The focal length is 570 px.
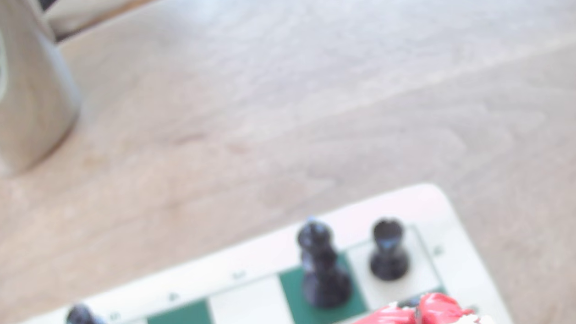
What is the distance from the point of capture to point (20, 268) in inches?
12.38

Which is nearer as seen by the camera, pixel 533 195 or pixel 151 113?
pixel 533 195

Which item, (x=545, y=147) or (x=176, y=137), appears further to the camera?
(x=176, y=137)

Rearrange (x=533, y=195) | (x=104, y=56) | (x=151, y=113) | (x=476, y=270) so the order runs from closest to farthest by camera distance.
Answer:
1. (x=476, y=270)
2. (x=533, y=195)
3. (x=151, y=113)
4. (x=104, y=56)

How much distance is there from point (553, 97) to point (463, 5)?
0.373 feet

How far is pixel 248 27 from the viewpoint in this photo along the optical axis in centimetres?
42.3

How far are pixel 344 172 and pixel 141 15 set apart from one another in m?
0.259

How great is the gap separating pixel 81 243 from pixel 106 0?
164.3 centimetres

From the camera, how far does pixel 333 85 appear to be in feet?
1.202

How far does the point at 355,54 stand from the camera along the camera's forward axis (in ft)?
1.254

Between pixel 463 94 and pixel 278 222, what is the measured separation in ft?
0.469

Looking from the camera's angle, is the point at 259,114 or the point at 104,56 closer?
the point at 259,114

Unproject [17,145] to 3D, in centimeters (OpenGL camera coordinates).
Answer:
(-19.6, 1.5, -35.3)

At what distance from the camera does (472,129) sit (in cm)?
32.4

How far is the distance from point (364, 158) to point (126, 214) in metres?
0.146

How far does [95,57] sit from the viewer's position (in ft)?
1.440

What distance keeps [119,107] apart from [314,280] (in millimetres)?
212

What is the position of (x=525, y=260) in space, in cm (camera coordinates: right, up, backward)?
(11.9, -5.0, -26.4)

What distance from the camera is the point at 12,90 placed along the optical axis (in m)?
0.331

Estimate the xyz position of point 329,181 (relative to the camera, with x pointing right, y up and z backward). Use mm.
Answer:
(23, -11, -317)

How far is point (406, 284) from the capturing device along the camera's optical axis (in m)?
0.268

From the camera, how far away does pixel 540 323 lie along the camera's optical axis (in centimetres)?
24.2

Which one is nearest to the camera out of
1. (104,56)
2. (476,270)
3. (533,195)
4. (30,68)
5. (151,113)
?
(476,270)
